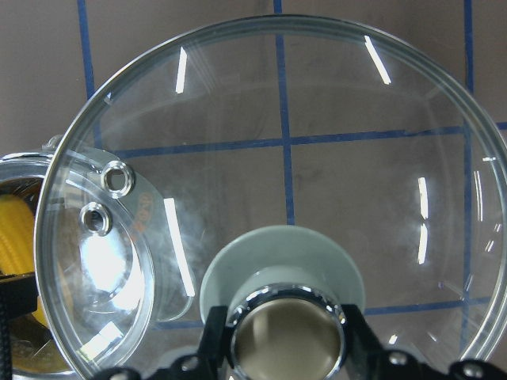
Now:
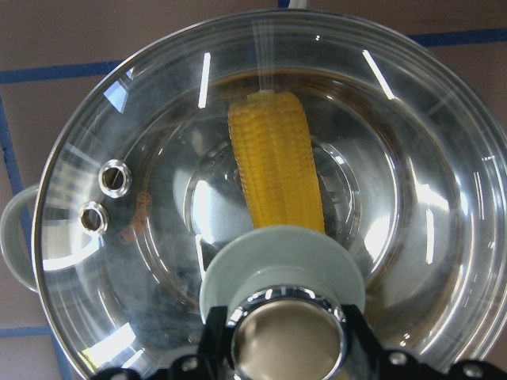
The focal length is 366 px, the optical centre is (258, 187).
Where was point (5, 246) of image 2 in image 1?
out of view
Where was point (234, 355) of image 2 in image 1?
moved
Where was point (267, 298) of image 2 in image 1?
moved
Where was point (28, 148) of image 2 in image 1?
out of view
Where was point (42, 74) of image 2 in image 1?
out of view
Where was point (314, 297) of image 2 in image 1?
moved
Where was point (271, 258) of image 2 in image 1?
moved
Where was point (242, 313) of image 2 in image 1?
moved
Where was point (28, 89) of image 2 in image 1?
out of view
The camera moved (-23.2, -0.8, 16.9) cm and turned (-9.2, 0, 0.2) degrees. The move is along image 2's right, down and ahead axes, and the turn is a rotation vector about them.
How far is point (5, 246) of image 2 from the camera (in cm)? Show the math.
Same point in image 1: out of view, so can't triangulate
Estimated depth ≈ 20.2 cm
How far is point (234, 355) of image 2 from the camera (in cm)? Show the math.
Same point in image 1: it moved, so can't triangulate
Estimated depth ≈ 12.5 cm
